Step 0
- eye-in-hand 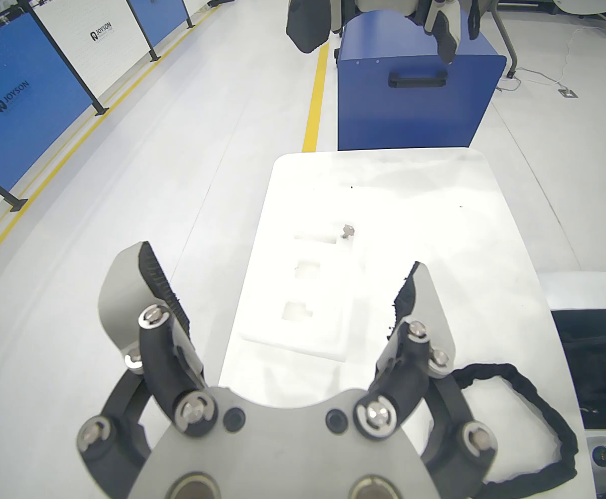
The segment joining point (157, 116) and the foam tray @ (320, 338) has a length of 2.85 m.
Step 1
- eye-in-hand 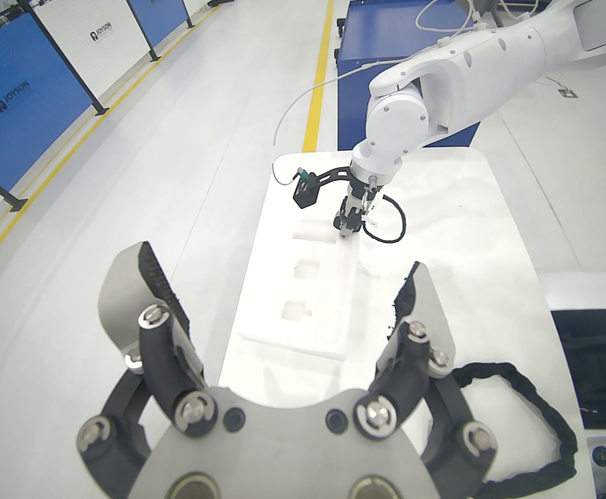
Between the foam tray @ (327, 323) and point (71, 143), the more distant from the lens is point (71, 143).
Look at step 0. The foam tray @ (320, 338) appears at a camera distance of 0.42 m.
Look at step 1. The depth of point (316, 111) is 1.97 m.
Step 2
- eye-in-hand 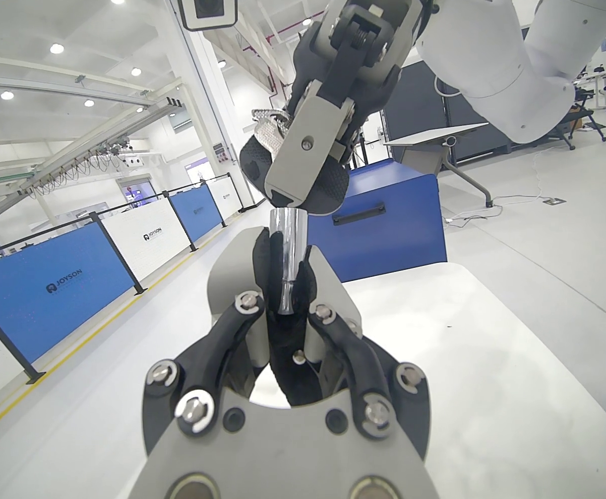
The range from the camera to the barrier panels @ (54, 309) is 2.17 m.
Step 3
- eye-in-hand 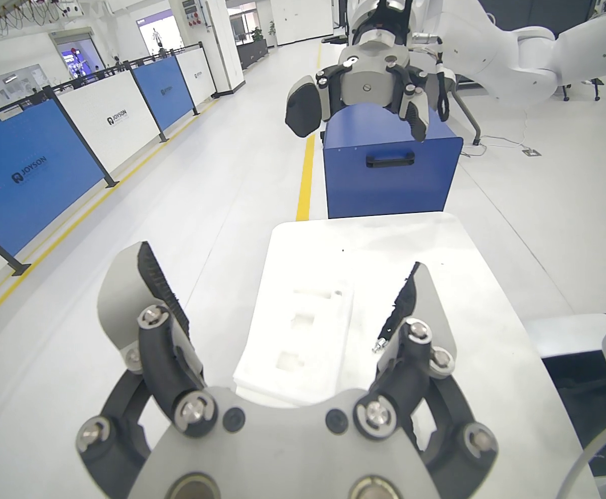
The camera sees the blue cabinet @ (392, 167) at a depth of 0.78 m.
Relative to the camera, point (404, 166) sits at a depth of 0.77 m.
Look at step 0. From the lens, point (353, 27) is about 0.76 m away.
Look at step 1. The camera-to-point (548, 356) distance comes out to 0.40 m.
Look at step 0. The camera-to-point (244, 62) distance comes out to 2.72 m.
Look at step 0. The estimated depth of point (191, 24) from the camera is 3.96 m.
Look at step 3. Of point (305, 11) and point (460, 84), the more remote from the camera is point (305, 11).
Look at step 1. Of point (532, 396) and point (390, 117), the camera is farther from point (532, 396).
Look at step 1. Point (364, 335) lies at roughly 0.45 m from the camera.
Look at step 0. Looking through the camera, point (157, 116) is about 2.30 m away.
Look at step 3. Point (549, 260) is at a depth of 1.35 m.
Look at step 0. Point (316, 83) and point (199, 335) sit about 2.33 m from each other.
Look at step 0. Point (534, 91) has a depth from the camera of 1.85 m.
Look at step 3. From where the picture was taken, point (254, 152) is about 2.92 m away.
